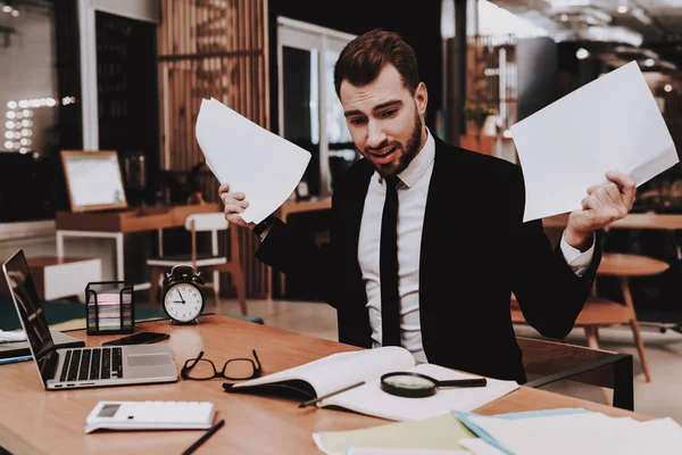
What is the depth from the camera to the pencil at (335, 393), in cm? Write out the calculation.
Opposite edges: (298, 407), (365, 383)
Real span parallel to the image plane: about 12.4 cm
Span in the image = sqrt((365 - 298)^2 + (407 - 383)^2) = 71 px
Focal length: about 720 px
Depth = focal length * real span / span in the image = 720 * 12.4 / 71 = 125.7 cm
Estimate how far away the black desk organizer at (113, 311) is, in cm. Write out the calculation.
Opposite edges: (110, 281), (109, 334)
Real span parallel to the image plane: about 14.6 cm
Span in the image = sqrt((110 - 109)^2 + (334 - 281)^2) = 53 px
Depth = focal length * real span / span in the image = 720 * 14.6 / 53 = 198.3 cm
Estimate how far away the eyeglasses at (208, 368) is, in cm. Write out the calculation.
Opposite edges: (181, 368), (262, 365)
Real span parallel to the image plane: about 17.1 cm
Span in the image = sqrt((262 - 181)^2 + (368 - 365)^2) = 81 px
Depth = focal length * real span / span in the image = 720 * 17.1 / 81 = 152.0 cm
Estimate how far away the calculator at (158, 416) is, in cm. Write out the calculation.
Opposite edges: (86, 417), (214, 413)
Real span parallel to the image plane: about 21.3 cm
Span in the image = sqrt((214 - 86)^2 + (417 - 413)^2) = 128 px
Depth = focal length * real span / span in the image = 720 * 21.3 / 128 = 119.8 cm
